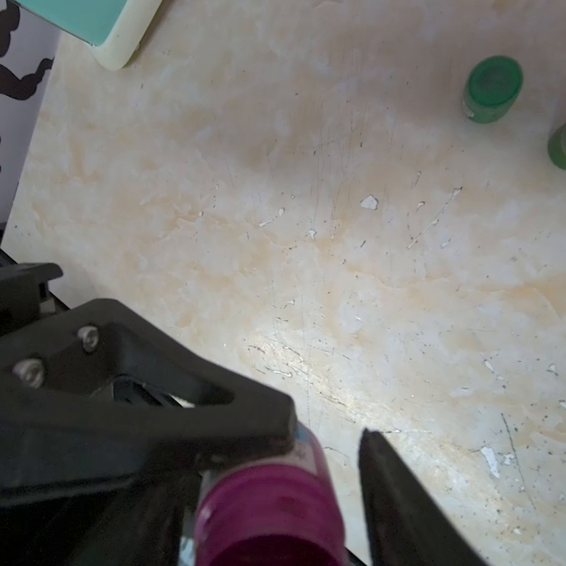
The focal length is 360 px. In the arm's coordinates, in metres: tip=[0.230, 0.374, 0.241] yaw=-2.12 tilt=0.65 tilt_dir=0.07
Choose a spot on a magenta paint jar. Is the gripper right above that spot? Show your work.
Magenta paint jar: pixel (280, 504)
Going straight down, the gripper lands at: (272, 454)
Gap right in the image: about 0.009 m
Gap up in the image: about 0.000 m
Image right, in the arm's axes = (cos(yaw), sin(yaw)) = (cos(-2.12), sin(-2.12)) = (-0.522, -0.853)
Image up, in the arm's axes = (-sin(yaw), cos(yaw)) = (0.853, -0.522)
Move = gap right * image right + gap up * image up = 0.009 * (-0.522, -0.853) + 0.000 * (0.853, -0.522) = (-0.005, -0.008) m
New position = tip + move = (0.230, 0.374) + (-0.005, -0.008) = (0.225, 0.366) m
Distance to move = sqrt((-0.005)^2 + (-0.008)^2) = 0.009 m
Lined up (within 0.02 m)? 0.009 < 0.02, so yes
